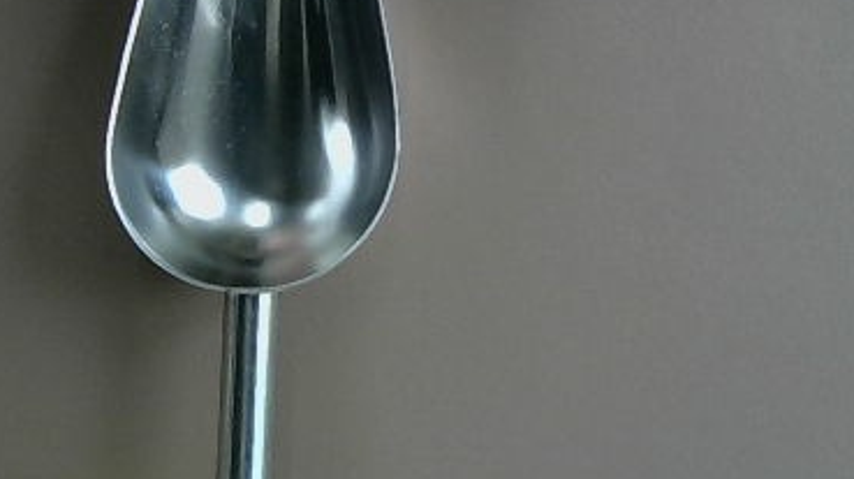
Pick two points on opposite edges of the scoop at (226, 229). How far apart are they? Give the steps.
Physical size ≈ 8.0 cm
Opposite edges: (126, 229), (369, 229)
Size in the image = 369 − 126 = 243 px
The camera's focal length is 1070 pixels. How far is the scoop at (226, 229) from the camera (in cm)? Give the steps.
Distance from the camera = focal length × physical size / size in the image = 1070 × 8.0 / 243 = 35.2 cm
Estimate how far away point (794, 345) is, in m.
0.393
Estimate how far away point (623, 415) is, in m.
0.397
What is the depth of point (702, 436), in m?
0.396
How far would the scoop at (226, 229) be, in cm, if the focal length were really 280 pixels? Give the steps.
Distance from the camera = focal length × physical size / size in the image = 280 × 8.0 / 243 = 9.2 cm
